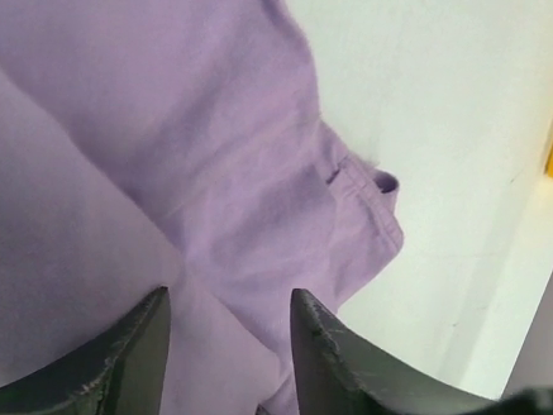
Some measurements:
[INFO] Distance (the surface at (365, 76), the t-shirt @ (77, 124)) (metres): 0.150
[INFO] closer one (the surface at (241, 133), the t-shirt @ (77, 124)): t-shirt @ (77, 124)
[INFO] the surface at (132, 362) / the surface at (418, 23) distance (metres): 0.241
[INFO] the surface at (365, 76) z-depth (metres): 0.249
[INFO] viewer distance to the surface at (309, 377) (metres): 0.103
